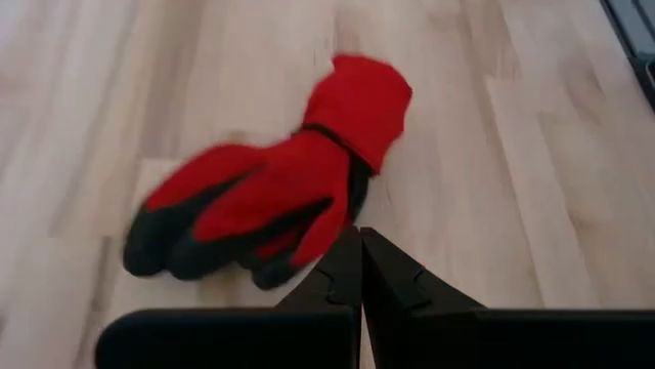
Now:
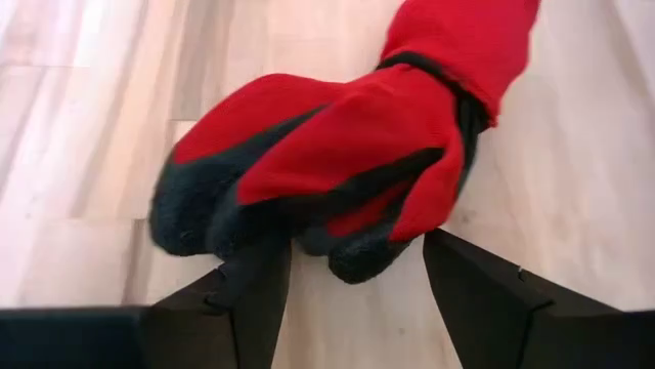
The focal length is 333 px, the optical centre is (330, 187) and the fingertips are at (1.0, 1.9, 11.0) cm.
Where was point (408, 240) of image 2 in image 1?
[304, 263]
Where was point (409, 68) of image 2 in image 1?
[318, 134]
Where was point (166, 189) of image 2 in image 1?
[139, 228]
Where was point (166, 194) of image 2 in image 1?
[139, 232]
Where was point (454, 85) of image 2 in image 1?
[348, 148]
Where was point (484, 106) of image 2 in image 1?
[368, 164]
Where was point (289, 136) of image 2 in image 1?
[227, 192]
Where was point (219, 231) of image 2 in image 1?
[178, 260]
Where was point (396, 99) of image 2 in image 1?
[303, 163]
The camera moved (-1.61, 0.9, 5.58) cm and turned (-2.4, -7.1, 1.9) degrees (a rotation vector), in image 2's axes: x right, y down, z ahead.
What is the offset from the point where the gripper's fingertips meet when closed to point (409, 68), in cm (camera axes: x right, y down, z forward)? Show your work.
In image 1: (318, 134)
Lens distortion: small
Without the rotation = (318, 134) rotated by (2.4, 7.1, -1.9) degrees = (357, 119)
Parallax in x = 357 - 409 = -52 px
Pixels from centre = 357 - 330 = 27 px
Depth = (focal length * move right - pixels from centre * move ahead) / parallax = (333 * (-1.61) - 27 * 5.58) / (-52) = (-536.13 - 150.66) / (-52) = -686.79 / (-52) = 13.2 cm
Right of the camera = (x - centre x) * depth / focal length = (409 - 330) * 13.2 / 333 = 3.1 cm
Down from the camera = (y - centre y) * depth / focal length = (68 - 187) * 13.2 / 333 = -4.7 cm
From the fingertips = (right, down, depth) - fingertips = (3.1, -4.7, 13.2) - (1.0, 1.9, 11.0) = (2.1, -6.6, 2.2) cm
Would closing now pinch that exact spot? no
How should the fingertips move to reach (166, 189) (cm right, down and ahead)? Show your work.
In image 1: (139, 228)
Lens distortion: small, but the parallax is too slight for a reliable depth
Depth by eye: about 9.9 cm
Right of the camera = (x - centre x) * depth / focal length = (166 - 330) * 9.9 / 333 = -4.9 cm
Down from the camera = (y - centre y) * depth / focal length = (189 - 187) * 9.9 / 333 = 0.1 cm
From the fingertips = (right, down, depth) - fingertips = (-4.9, 0.1, 9.9) - (1.0, 1.9, 11.0) = (-5.9, -1.8, -1.1) cm
Would closing now pinch that exact spot? no
